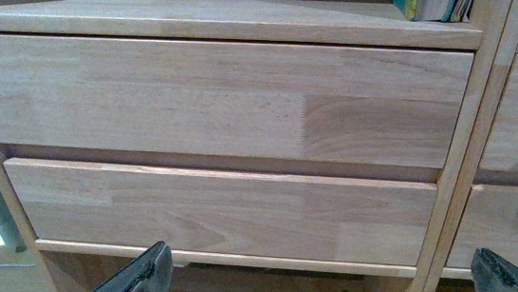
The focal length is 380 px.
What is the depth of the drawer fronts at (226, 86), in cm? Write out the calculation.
True size ≈ 12.9 cm
Opposite edges: (223, 158), (228, 44)
Size in pixels = √((228 − 223)² + (158 − 44)²) = 114 px
Distance = focal length × true size / size in pixels = 380 × 12.9 / 114 = 43.0 cm
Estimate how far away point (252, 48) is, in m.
0.373
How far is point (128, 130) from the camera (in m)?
0.435
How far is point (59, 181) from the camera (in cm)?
48.3
